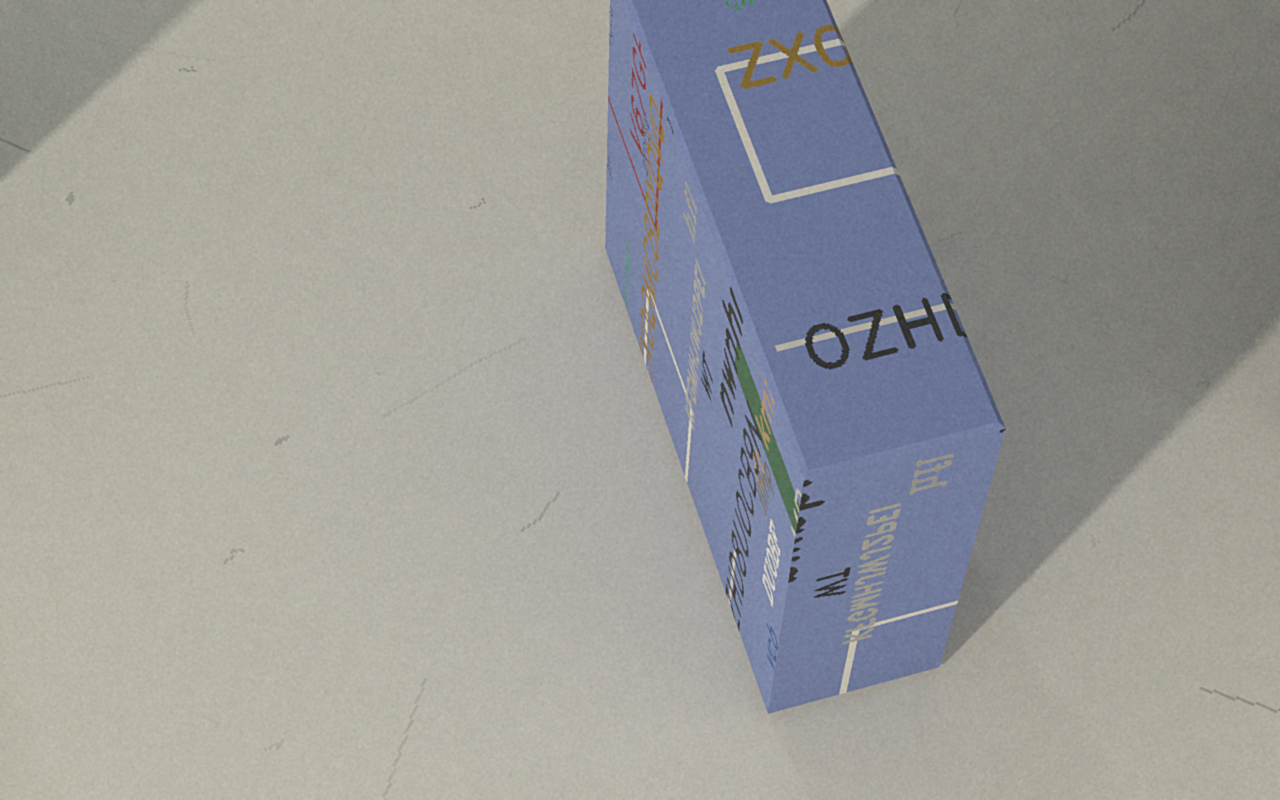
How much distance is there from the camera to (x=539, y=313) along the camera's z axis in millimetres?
433

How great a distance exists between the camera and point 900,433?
340mm

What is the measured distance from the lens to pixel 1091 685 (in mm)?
403

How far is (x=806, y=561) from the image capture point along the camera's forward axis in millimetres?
358

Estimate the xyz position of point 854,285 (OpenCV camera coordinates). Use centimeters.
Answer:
(2.7, -1.5, 35.0)

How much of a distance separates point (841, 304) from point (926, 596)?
2.02 inches

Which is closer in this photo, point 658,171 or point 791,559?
point 791,559

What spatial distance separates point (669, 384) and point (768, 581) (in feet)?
0.157

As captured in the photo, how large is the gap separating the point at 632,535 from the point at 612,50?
0.241 ft

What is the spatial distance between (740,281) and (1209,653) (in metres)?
0.104

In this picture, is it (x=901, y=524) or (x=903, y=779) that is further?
(x=903, y=779)

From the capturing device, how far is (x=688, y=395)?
15.69 inches

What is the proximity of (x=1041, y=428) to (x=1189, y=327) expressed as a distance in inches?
1.21

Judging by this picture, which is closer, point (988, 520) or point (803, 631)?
point (803, 631)

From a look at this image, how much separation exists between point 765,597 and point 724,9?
80mm

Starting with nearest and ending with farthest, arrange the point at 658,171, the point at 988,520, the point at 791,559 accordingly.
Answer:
the point at 791,559 → the point at 658,171 → the point at 988,520

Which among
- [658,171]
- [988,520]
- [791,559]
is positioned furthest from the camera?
[988,520]

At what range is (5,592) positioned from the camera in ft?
1.335

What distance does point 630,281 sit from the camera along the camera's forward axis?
1.387ft

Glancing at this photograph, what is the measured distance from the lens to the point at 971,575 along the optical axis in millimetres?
412

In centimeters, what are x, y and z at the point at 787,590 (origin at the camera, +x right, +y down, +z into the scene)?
(1.9, 2.5, 36.4)

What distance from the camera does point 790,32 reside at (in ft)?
1.214

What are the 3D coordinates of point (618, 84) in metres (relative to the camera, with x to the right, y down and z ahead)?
(-0.003, -0.045, 0.392)
